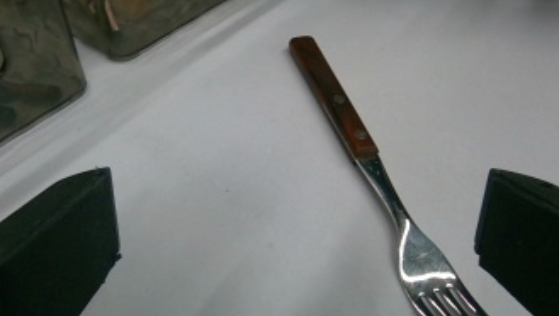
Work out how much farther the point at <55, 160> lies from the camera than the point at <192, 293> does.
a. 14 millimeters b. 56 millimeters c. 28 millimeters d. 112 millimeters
c

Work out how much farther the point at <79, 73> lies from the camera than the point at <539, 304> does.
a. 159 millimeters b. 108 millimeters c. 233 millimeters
b

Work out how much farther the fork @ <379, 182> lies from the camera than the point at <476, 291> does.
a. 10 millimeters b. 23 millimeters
b

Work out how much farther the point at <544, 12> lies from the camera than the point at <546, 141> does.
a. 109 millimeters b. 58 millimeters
a

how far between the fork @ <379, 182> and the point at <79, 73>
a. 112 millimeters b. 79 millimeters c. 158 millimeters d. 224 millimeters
c

